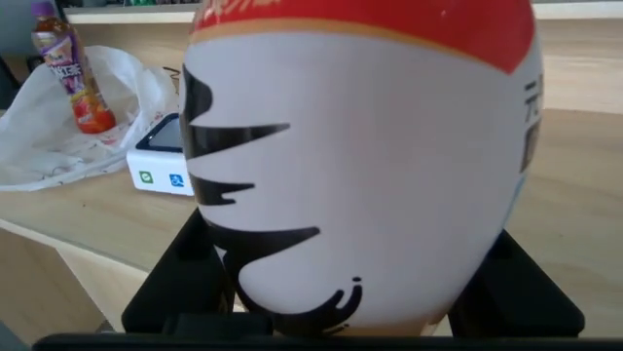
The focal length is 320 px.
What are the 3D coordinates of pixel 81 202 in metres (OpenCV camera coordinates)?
(-0.306, 0.037, 0.422)

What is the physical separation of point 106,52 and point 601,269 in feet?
2.448

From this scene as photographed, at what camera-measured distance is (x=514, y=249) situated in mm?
83

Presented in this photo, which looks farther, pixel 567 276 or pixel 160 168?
pixel 160 168

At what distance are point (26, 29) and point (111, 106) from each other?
14.47 inches

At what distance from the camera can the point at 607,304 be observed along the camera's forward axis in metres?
0.263

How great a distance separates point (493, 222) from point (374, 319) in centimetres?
3.3

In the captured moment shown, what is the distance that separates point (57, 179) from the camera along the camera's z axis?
43.6 cm

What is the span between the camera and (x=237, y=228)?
0.214 feet

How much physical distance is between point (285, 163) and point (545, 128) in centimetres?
55.7

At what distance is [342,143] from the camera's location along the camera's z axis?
5.3cm

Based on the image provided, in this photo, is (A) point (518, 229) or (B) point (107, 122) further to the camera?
(B) point (107, 122)

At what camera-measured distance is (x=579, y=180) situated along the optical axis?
38.1 cm

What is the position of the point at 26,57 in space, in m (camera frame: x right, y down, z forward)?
(-0.688, -0.282, 0.769)

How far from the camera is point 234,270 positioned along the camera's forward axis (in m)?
0.074

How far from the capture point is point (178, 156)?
380mm

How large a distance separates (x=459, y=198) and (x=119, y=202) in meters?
0.453

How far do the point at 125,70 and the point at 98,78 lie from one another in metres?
0.052

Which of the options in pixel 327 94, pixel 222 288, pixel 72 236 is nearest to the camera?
pixel 327 94

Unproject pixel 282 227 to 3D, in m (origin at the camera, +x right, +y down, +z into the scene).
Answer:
(-0.006, 0.010, 0.061)

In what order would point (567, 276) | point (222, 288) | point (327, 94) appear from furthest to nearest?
point (567, 276)
point (222, 288)
point (327, 94)

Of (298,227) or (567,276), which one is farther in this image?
(567,276)

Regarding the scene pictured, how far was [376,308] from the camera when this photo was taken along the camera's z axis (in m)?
0.069
